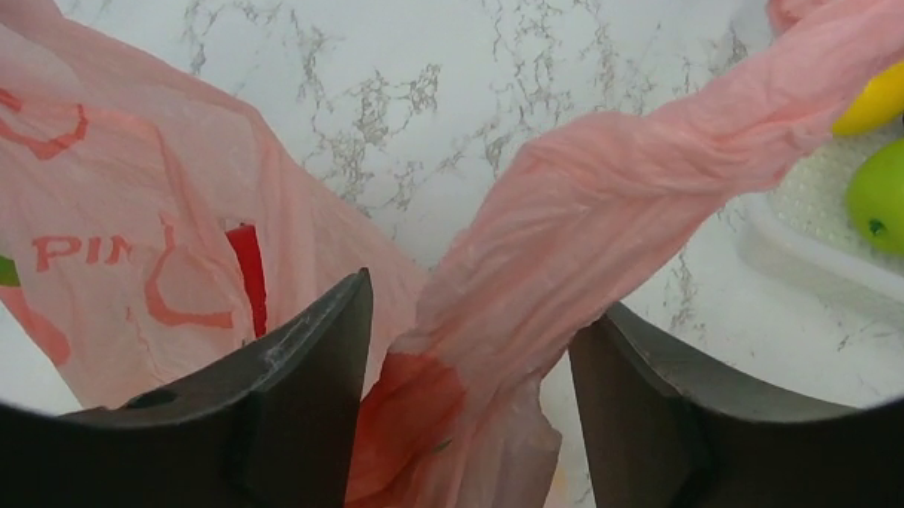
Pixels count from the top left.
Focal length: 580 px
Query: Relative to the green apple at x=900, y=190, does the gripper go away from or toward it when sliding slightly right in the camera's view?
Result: Toward
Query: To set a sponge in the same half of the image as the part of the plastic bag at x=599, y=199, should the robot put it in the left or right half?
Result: Right
